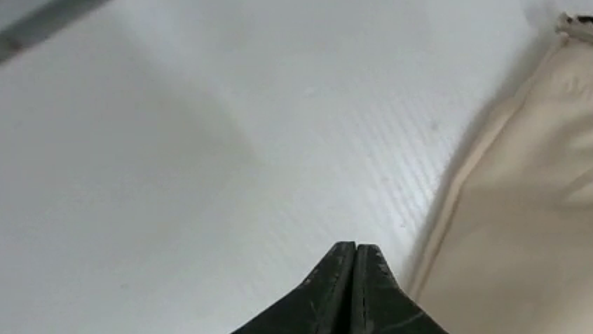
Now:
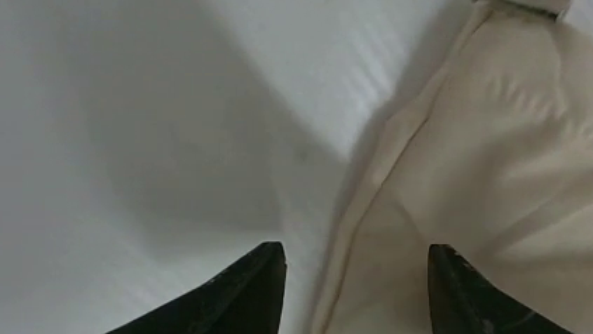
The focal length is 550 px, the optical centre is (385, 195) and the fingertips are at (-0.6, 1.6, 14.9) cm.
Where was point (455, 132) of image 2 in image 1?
[540, 117]
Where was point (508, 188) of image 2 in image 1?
[575, 153]
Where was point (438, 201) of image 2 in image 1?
[525, 160]
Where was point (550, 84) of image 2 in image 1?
out of view
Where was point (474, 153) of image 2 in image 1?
[552, 129]
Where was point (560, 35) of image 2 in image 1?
out of view
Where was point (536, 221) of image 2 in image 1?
out of view
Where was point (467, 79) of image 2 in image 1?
[550, 81]
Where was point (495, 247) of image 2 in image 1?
[567, 194]
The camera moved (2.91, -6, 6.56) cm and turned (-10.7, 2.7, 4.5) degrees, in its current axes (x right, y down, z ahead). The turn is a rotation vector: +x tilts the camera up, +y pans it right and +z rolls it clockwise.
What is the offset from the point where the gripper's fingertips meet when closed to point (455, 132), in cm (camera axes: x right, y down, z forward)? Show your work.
Match in image 1: (540, 117)
Lens distortion: small
Corrected for the turn = (540, 117) rotated by (10.7, -2.7, -4.5) degrees = (508, -2)
Parallax in y = -2 − 132 = -134 px
Pixels from centre = -2 − 195 = -197 px
Depth = (focal length × move down − pixels from centre × move ahead) / parallax = (550 × (-6) − (-197) × 6.56) / (-134) = (-3300 − (-1292.32)) / (-134) = -2007.68 / (-134) = 15.0 cm
Right of the camera = (x − centre x) × depth / focal length = (455 − 385) × 15.0 / 550 = 1.9 cm
Down from the camera = (y − centre y) × depth / focal length = (132 − 195) × 15.0 / 550 = -1.7 cm
Offset = (right, down, depth) − fingertips = (1.9, -1.7, 15.0) − (-0.6, 1.6, 14.9) = (2.5, -3.3, 0.1) cm
Between the fingers? no
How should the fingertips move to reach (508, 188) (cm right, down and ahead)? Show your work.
Match in image 1: (575, 153)
Lens distortion: small
Corrected for the turn = (575, 153) rotated by (10.7, -2.7, -4.5) degrees = (544, 34)
Parallax in y = 34 − 188 = -154 px
Pixels from centre = 34 − 195 = -161 px
Depth = (focal length × move down − pixels from centre × move ahead) / parallax = (550 × (-6) − (-161) × 6.56) / (-154) = (-3300 − (-1056.16)) / (-154) = -2243.84 / (-154) = 14.6 cm
Right of the camera = (x − centre x) × depth / focal length = (508 − 385) × 14.6 / 550 = 3.3 cm
Down from the camera = (y − centre y) × depth / focal length = (188 − 195) × 14.6 / 550 = -0.2 cm
Offset = (right, down, depth) − fingertips = (3.3, -0.2, 14.6) − (-0.6, 1.6, 14.9) = (3.9, -1.8, -0.3) cm
Between the fingers? maybe
